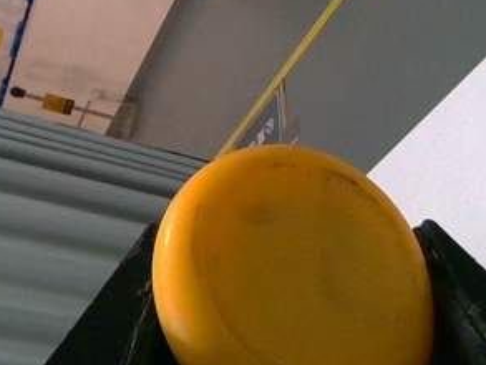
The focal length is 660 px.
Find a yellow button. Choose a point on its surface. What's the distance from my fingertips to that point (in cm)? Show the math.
Where the fingertips would meet: pixel (273, 243), depth ~ 10.0 cm
Yellow button: pixel (292, 287), depth ~ 7.7 cm
Ahead = object depth - fingertip depth = 7.7 - 10.0 = -2.3 cm
Right of the fingertips ~ 0.0 cm
Down from the fingertips ~ 0.0 cm
Distance = sqrt(ahead**2 + right**2 + down**2) = sqrt((-2.3)**2 + 0.0**2 + 0.0**2) = 2.3 cm
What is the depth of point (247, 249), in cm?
7.8
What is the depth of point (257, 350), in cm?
7.3
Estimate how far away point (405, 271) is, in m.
0.082
